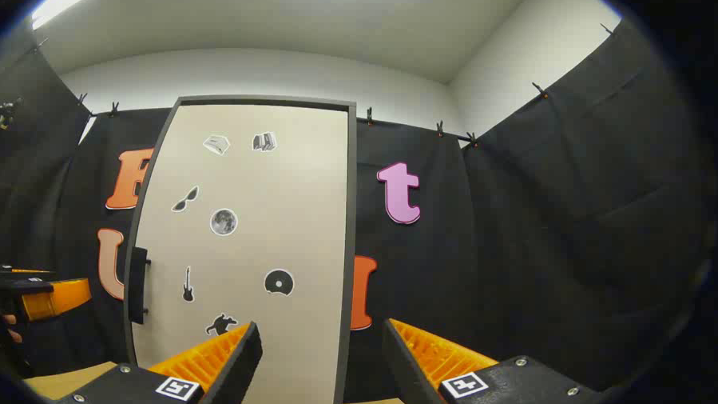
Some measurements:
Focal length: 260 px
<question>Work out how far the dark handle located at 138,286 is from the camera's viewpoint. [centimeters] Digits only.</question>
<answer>27.7</answer>
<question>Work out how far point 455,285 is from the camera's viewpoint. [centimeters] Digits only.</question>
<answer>101.3</answer>
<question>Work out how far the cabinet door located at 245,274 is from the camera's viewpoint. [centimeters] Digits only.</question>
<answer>35.8</answer>
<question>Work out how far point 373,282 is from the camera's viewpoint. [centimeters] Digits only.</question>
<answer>99.3</answer>
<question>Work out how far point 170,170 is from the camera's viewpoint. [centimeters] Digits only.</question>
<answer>37.1</answer>
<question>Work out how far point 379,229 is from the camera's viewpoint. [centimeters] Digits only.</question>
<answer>107.7</answer>
